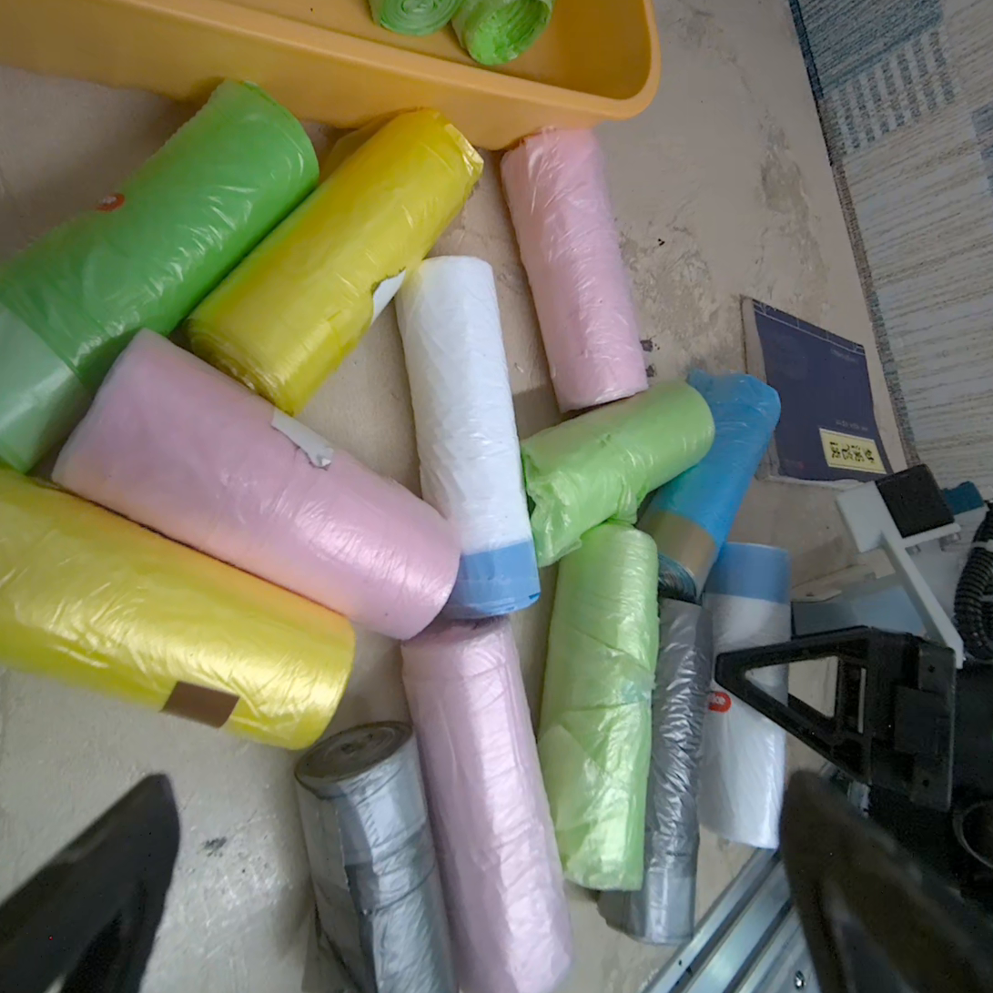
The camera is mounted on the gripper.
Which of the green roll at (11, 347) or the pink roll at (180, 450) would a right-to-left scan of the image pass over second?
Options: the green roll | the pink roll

the green roll

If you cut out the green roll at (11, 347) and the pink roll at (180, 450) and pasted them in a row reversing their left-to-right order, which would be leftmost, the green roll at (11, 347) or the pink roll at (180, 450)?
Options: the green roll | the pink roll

the pink roll

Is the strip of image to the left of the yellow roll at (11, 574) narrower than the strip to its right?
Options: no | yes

yes

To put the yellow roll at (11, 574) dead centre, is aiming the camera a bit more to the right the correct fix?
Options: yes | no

no

